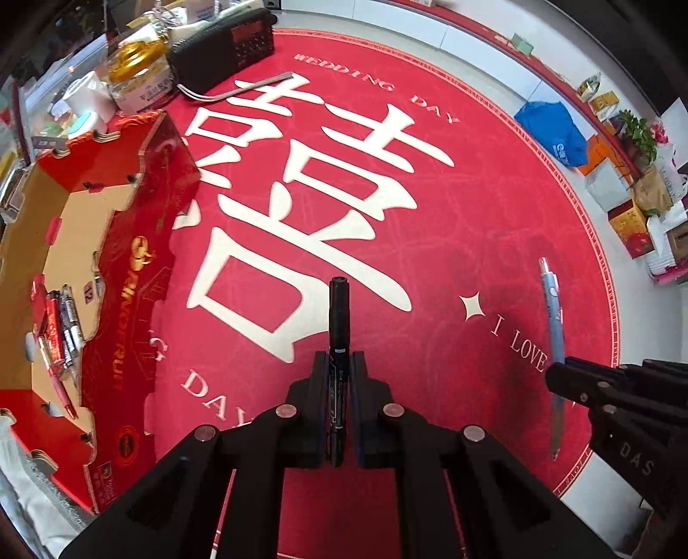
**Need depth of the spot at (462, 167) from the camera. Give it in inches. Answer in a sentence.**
The z-distance from the camera to the spot at (462, 167) is 9.3 inches.

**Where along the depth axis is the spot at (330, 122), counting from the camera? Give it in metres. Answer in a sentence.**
Looking through the camera, the spot at (330, 122) is about 0.236 metres away.

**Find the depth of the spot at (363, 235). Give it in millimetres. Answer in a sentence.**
From the viewpoint of this photo, the spot at (363, 235) is 210 millimetres away.

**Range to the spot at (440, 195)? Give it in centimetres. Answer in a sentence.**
From where the picture was taken, the spot at (440, 195) is about 22.5 centimetres away.

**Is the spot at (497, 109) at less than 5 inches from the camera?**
nope

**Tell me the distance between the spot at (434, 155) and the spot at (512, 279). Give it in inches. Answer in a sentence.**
The actual distance between the spot at (434, 155) and the spot at (512, 279) is close to 5.8 inches.

